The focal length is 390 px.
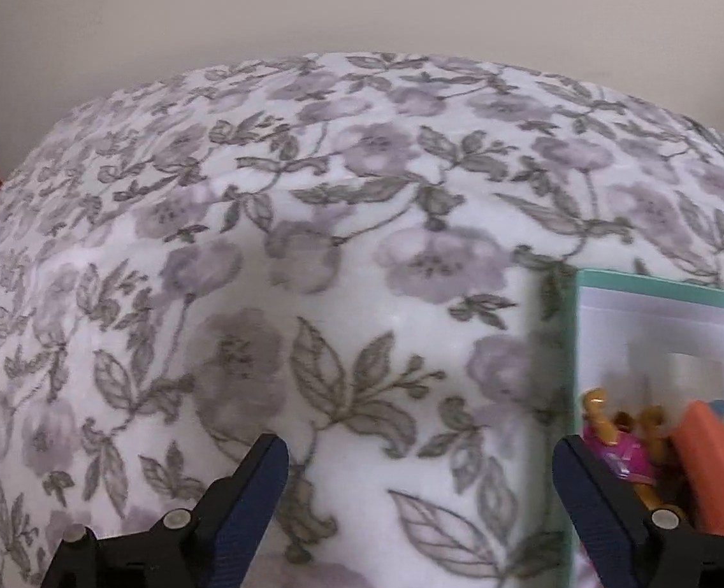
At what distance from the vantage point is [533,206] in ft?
0.75

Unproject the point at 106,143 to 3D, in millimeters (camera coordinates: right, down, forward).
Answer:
(-337, -201, 402)

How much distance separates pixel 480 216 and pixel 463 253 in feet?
0.10

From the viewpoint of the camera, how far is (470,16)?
0.34m

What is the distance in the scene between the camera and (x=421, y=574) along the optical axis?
13.3cm

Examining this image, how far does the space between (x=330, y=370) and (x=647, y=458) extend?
154 mm

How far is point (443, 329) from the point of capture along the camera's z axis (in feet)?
0.65

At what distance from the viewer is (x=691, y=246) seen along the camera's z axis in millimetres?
203

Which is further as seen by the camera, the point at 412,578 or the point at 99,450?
the point at 99,450

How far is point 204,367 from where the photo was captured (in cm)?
20.3

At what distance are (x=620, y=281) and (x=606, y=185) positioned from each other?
0.11 meters

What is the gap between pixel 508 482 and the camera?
0.491 ft

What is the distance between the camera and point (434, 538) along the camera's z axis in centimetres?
14.2

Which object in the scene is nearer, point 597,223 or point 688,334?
point 688,334

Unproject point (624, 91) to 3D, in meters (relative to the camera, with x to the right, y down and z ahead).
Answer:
(0.284, -0.245, 0.329)

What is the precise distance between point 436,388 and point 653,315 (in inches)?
5.27

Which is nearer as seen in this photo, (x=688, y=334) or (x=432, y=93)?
(x=688, y=334)

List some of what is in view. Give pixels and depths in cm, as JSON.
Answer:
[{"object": "floral purple-and-grey bedspread", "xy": [292, 281], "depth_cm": 22.7}]
